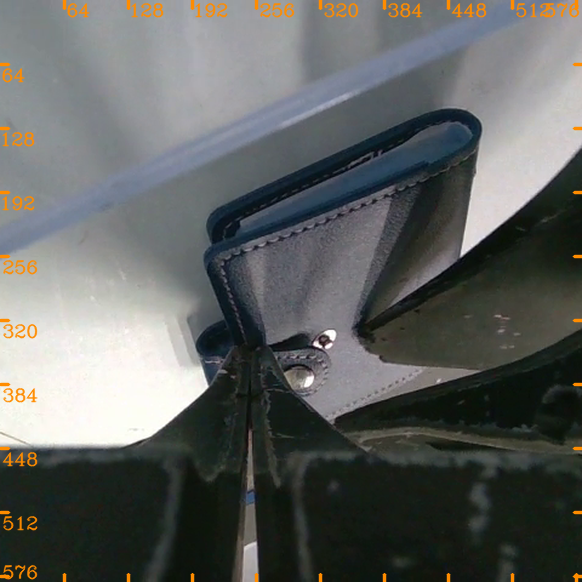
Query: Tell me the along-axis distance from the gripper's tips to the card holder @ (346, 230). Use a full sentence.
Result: The card holder @ (346, 230) lies ahead of the gripper tips, along the gripper axis, by 0.6 inches.
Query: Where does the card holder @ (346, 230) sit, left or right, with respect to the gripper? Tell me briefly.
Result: The card holder @ (346, 230) lies to the gripper's right.
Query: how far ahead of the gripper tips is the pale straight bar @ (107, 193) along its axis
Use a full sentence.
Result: To be level with the pale straight bar @ (107, 193), the gripper must still advance 0.2 inches.
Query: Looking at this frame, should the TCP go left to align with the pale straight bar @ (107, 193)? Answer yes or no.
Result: yes
